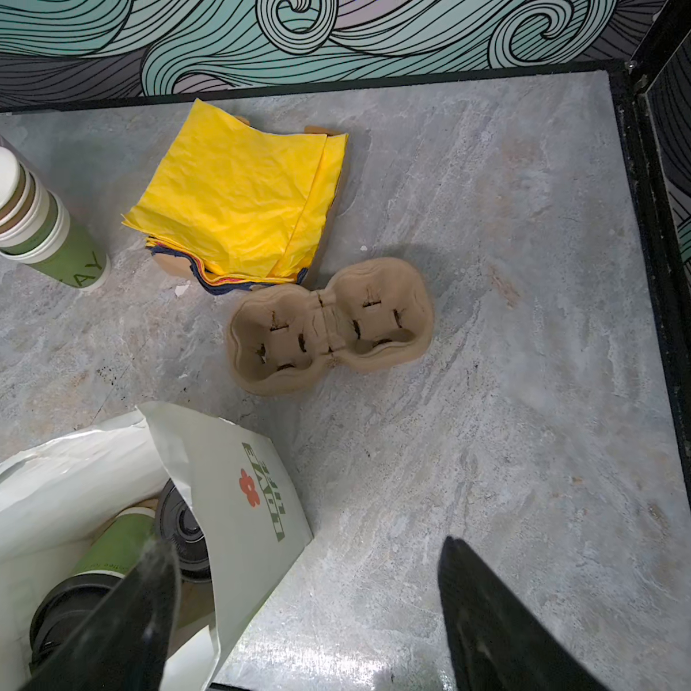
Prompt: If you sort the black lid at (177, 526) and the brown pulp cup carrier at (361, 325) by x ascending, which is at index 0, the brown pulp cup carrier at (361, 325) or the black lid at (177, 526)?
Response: The black lid.

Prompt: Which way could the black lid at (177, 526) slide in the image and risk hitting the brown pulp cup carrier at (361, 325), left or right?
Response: Right.

